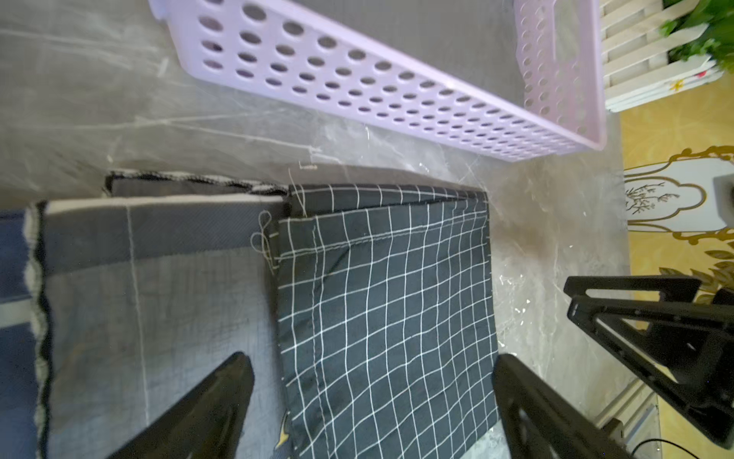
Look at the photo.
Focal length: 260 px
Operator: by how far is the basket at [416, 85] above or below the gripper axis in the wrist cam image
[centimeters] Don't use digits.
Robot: nine centimetres up
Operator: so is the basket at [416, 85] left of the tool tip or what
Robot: no
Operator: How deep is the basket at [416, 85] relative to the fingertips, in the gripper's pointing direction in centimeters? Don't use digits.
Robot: ten centimetres
